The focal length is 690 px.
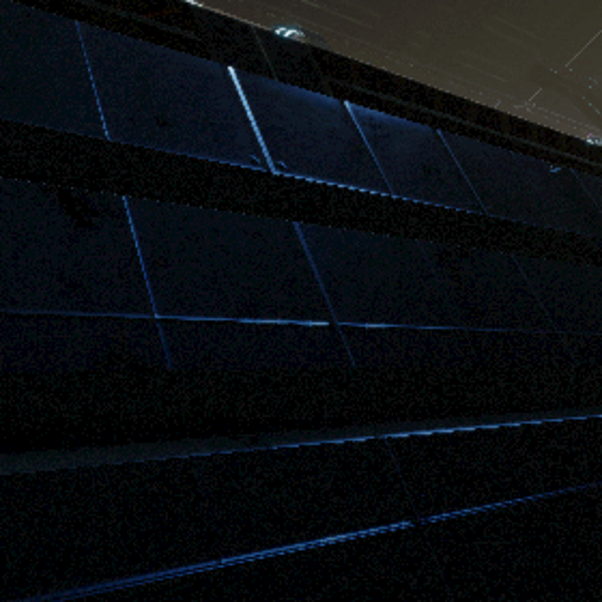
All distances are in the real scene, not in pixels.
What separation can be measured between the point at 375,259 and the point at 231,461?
1.32 metres

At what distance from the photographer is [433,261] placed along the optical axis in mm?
3264

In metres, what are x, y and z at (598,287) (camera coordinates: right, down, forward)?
(1.73, -0.08, 4.19)

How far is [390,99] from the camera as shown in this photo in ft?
18.0

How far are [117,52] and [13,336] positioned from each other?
150 centimetres

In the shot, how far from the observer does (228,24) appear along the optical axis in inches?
183

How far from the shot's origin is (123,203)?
2.30m

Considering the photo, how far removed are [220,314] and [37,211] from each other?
66 centimetres

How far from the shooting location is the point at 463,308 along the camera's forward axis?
3.17m

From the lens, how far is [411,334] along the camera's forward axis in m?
2.82

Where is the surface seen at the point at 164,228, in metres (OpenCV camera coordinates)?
(-0.48, -0.25, 2.34)

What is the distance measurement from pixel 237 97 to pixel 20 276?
1572mm

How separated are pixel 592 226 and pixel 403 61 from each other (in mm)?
16633

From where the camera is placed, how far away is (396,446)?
7.85ft

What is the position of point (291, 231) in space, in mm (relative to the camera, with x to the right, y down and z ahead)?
(-49, -281, 2758)

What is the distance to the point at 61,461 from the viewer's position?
66.6 inches

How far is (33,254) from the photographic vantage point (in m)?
1.96
